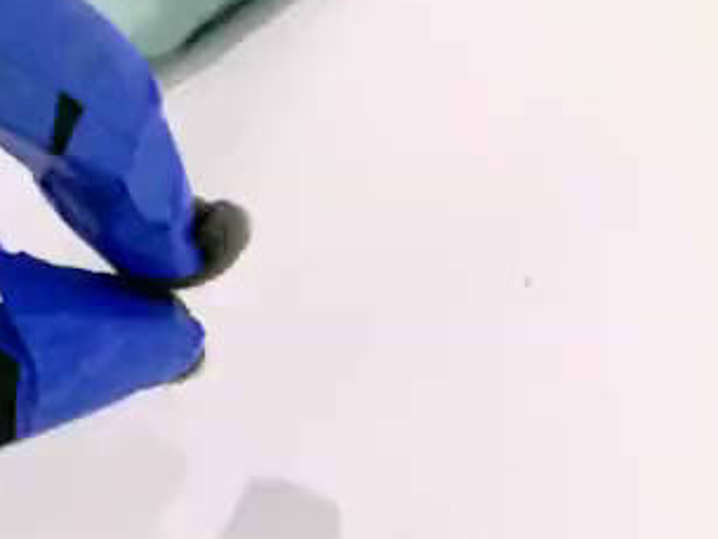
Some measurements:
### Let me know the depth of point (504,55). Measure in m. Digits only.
0.197

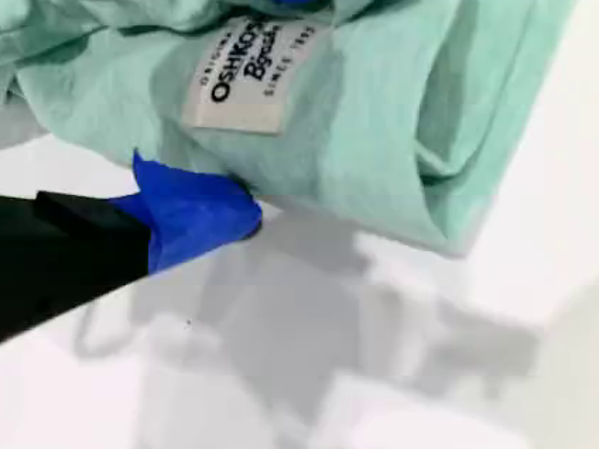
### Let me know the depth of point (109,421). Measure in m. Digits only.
0.133

